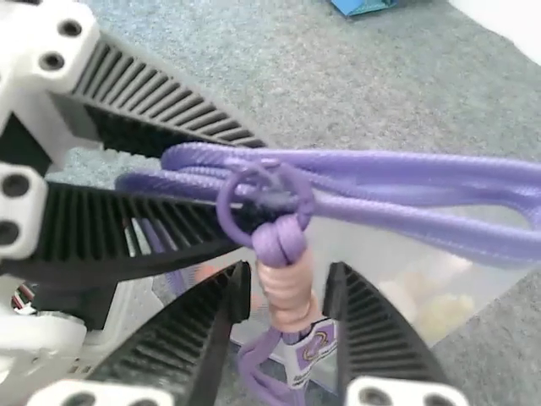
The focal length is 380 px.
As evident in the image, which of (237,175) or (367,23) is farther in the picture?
(367,23)

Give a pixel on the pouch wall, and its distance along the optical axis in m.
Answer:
[423,305], 0.292 m

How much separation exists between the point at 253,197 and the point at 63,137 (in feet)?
0.201

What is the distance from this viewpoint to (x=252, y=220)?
10.5 cm

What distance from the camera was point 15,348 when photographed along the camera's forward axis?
0.157 metres

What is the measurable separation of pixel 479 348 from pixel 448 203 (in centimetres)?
21.8

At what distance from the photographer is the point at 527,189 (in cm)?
10.6

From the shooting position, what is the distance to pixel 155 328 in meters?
0.097

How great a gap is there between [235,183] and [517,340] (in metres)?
0.279

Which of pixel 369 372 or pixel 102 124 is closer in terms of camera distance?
pixel 369 372

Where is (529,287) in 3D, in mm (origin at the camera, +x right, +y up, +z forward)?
(197, -66, 301)

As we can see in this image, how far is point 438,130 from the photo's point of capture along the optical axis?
39.0cm

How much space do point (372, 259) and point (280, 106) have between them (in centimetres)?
19.2

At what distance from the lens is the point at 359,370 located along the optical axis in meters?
0.082

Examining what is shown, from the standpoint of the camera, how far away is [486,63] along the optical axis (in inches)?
17.62

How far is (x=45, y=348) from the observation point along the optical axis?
0.516ft

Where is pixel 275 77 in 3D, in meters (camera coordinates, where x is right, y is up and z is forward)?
(-0.004, 0.143, 0.432)

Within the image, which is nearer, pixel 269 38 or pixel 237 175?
pixel 237 175
